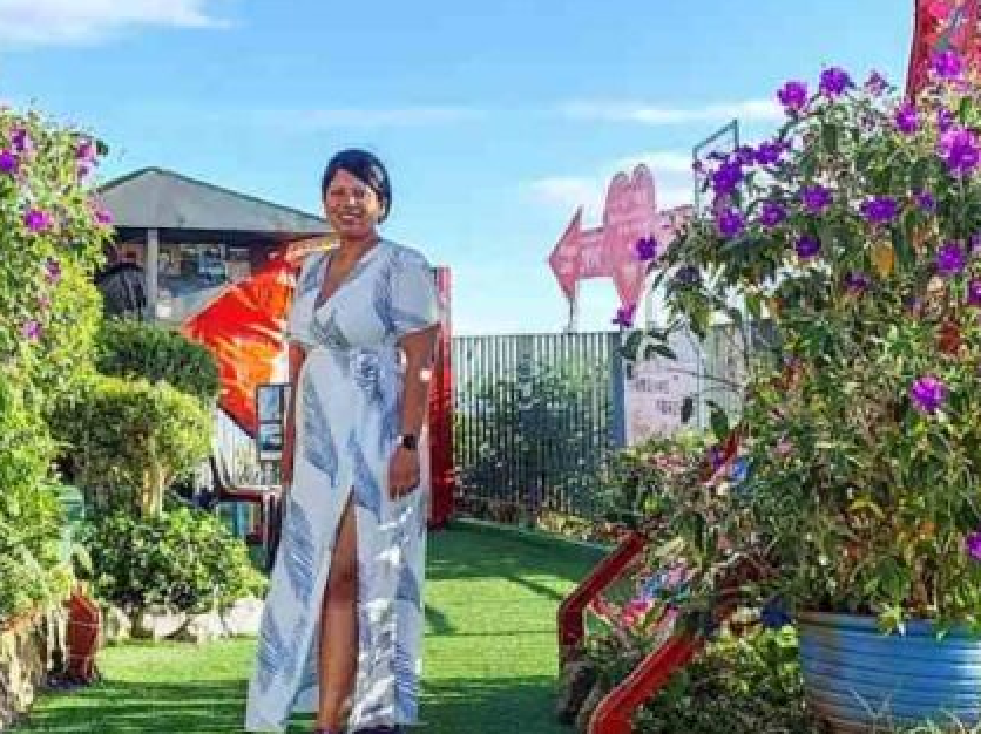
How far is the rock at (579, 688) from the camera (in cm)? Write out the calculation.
Endpoints: (584, 658), (571, 727)
Real size ~ 20.7 cm
Apparent size = sqrt((584 - 571)**2 + (727 - 658)**2) = 70 px
Focal length ~ 1420 px
Depth = focal length * real size / apparent size = 1420 * 20.7 / 70 = 419.9 cm
